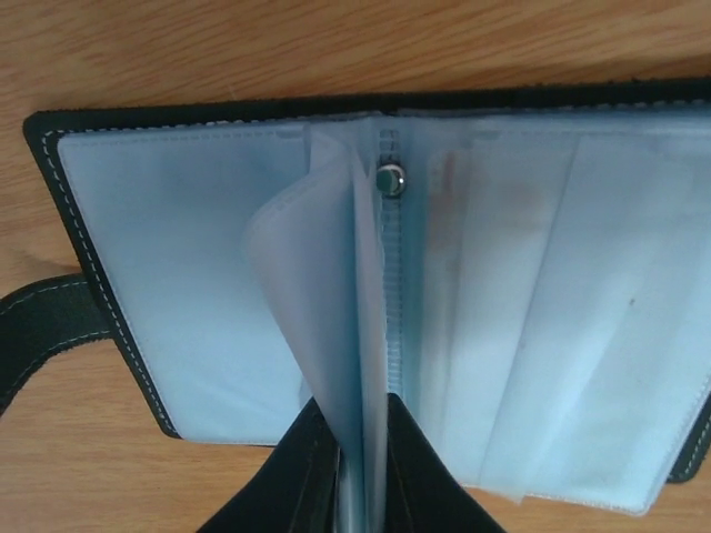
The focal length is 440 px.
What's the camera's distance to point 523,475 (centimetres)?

Looks like 11.1 centimetres.

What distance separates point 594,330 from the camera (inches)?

I'd say 3.5 inches.

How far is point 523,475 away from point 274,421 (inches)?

Best guess: 2.7 inches.

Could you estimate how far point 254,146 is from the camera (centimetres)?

Approximately 8.7 centimetres.

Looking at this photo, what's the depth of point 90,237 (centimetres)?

About 10.3 centimetres.

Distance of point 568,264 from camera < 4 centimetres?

No.

